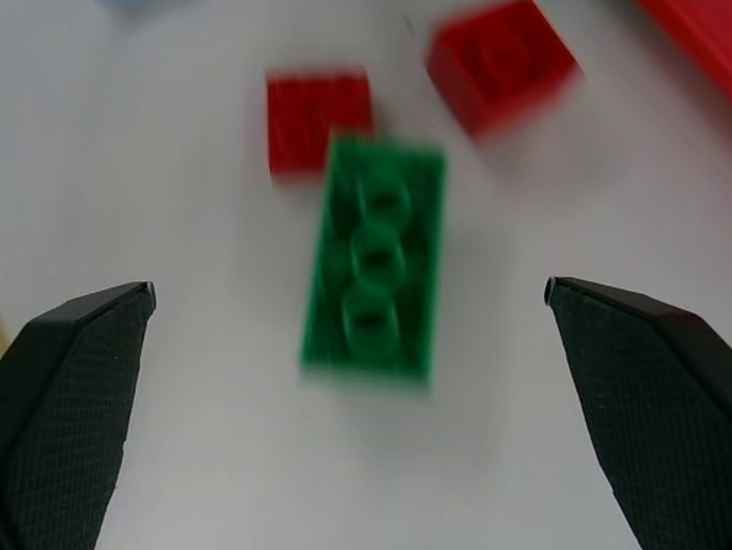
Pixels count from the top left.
farther from viewpoint the surface at <639, 382> vs the surface at <146, 126>:
the surface at <146, 126>
farther from viewpoint the surface at <371, 162> vs the surface at <133, 80>:
the surface at <133, 80>
the surface at <226, 242> camera distance:
16.8 centimetres
the surface at <133, 80> to the surface at <371, 162> straight line:
8.9 centimetres
3D dist the surface at <63, 10> to the surface at <639, 382>:
20.2 centimetres
the surface at <445, 117> depth estimate:
18.2 centimetres
the surface at <63, 10> observed depth:
18.4 centimetres
